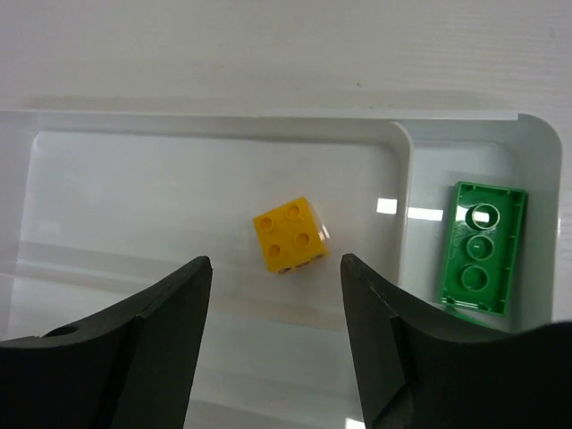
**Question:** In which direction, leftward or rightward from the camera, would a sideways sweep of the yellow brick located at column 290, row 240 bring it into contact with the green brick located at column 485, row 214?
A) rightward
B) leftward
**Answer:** A

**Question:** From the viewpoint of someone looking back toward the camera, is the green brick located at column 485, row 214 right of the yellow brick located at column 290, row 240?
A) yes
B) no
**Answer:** B

